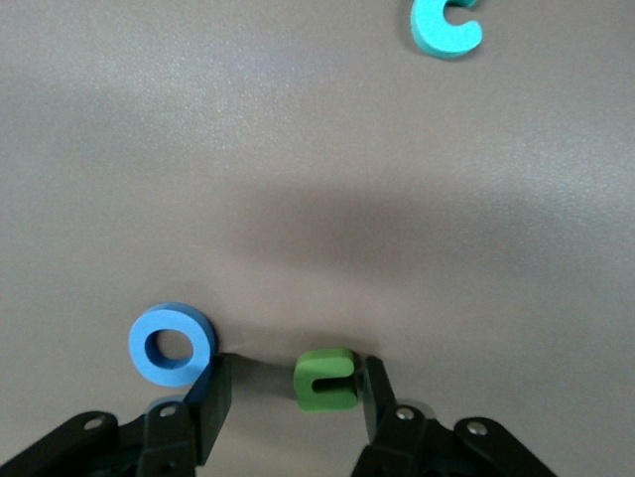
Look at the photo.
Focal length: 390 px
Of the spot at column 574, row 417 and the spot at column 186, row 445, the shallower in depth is the spot at column 186, row 445.
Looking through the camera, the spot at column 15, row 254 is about 0.15 meters away.
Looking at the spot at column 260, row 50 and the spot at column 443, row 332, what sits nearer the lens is the spot at column 260, row 50.
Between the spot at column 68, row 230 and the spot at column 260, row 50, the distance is 0.10 meters.
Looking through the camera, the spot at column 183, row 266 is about 0.15 meters away.
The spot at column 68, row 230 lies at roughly 0.14 meters from the camera.
